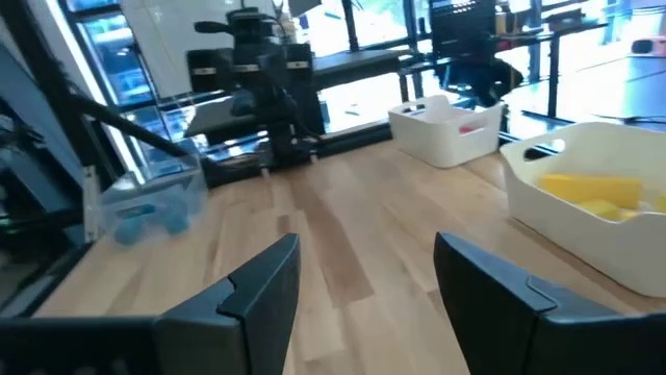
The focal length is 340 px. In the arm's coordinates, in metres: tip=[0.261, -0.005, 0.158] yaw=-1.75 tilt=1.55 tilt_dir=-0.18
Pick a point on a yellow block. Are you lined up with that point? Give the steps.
Yellow block: pixel (577, 188)
Spot straight below the gripper: below the picture
Error right in the picture ~ 0.240 m
Error up in the picture ~ 0.266 m
Picture right, in the arm's axes = (cos(yaw), sin(yaw)) = (cos(-1.75), sin(-1.75)) = (-0.178, -0.984)
Picture up, in the arm's axes = (-sin(yaw), cos(yaw)) = (0.984, -0.178)
Move = error right * picture right + error up * picture up = 0.240 * (-0.178, -0.984) + 0.266 * (0.984, -0.178) = (0.219, -0.284) m
Goal = tip + move = (0.261, -0.005) + (0.219, -0.284) = (0.480, -0.289) m
Distance to move = sqrt(0.219**2 + (-0.284)**2) = 0.359 m
Lined up (within 0.02 m)? 0.359 >= 0.02, so no
